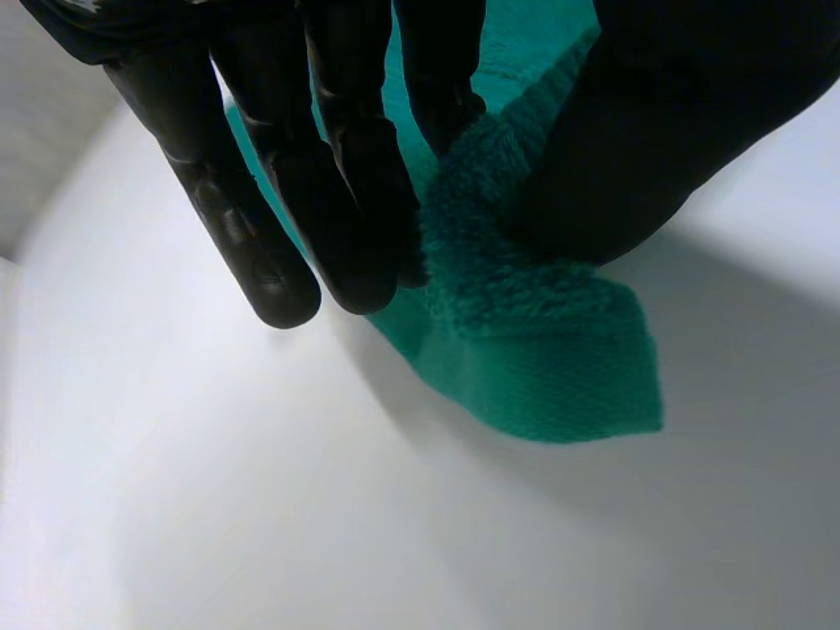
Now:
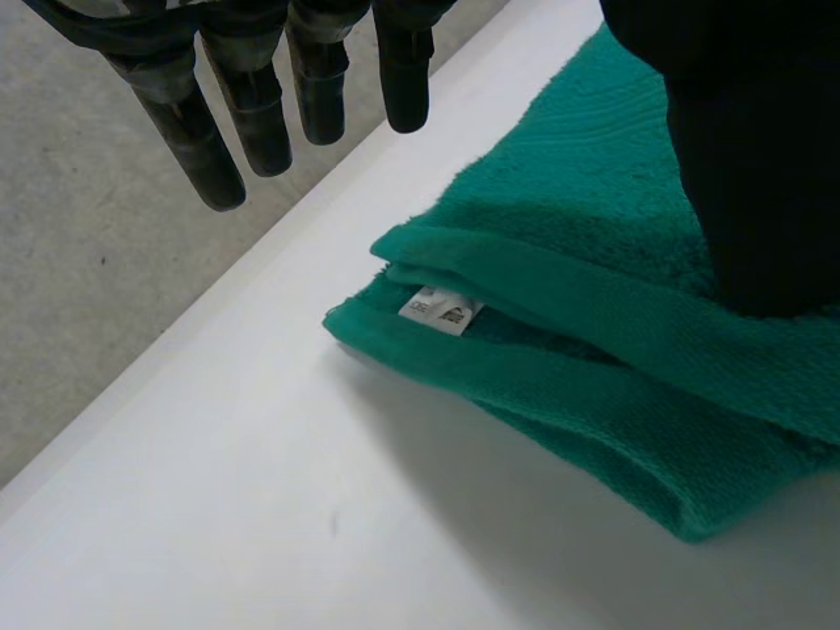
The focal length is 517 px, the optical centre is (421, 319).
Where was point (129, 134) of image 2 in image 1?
out of view
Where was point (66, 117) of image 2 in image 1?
out of view
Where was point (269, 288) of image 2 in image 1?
out of view
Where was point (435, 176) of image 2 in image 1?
out of view
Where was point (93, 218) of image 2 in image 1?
out of view
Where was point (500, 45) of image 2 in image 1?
out of view
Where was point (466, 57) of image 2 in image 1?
out of view
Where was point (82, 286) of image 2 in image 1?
out of view
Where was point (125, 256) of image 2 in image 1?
out of view
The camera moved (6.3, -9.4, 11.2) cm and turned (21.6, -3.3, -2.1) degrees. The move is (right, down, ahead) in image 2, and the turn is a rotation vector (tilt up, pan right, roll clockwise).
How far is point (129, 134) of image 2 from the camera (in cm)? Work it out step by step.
In image 1: out of view, so can't triangulate
Estimated depth ≈ 55.0 cm
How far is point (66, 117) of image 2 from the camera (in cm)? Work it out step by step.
In image 1: out of view, so can't triangulate
Estimated depth ≈ 52.4 cm
